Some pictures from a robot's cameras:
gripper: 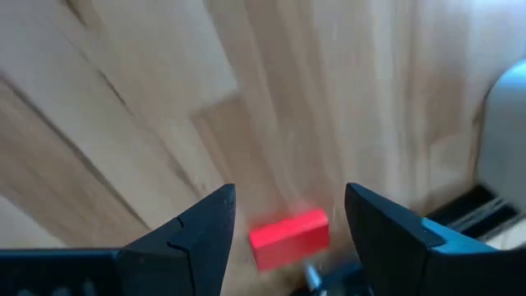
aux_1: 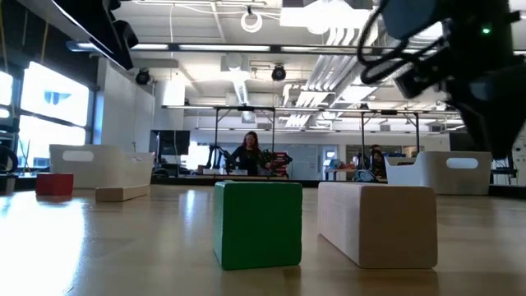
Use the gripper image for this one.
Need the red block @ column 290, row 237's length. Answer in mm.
About 61 millimetres

